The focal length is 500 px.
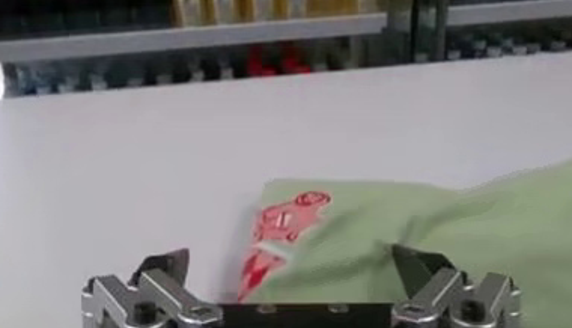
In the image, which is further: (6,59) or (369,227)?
(6,59)

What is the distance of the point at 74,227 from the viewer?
0.965ft

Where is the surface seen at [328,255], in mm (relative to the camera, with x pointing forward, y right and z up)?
(267, 22, -48)

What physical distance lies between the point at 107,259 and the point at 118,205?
2.02 inches

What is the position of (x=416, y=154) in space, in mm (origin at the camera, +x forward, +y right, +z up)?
(364, 94, 7)

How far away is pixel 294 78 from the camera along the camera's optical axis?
49.5 cm

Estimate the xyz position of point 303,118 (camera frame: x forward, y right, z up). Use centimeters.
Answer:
(41.7, 1.4, 3.9)

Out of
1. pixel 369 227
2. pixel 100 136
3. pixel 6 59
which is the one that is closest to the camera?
pixel 369 227

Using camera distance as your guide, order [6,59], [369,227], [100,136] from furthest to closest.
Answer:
[6,59] > [100,136] > [369,227]

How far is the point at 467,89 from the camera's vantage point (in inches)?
18.22

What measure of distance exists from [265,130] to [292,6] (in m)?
0.672

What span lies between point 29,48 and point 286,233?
869 millimetres

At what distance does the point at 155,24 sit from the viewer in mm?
973

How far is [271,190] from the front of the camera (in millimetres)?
315

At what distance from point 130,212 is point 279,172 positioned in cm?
10.2

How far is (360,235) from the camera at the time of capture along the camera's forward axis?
0.275m

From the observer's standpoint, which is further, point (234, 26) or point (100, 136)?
point (234, 26)

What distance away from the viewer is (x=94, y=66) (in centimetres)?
116.0

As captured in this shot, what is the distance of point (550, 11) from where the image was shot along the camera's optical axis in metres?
1.084

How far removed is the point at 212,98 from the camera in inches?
18.06

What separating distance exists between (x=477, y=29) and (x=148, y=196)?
121.9 cm

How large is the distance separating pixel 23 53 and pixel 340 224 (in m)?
0.889

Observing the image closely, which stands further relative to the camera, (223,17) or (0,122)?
(223,17)
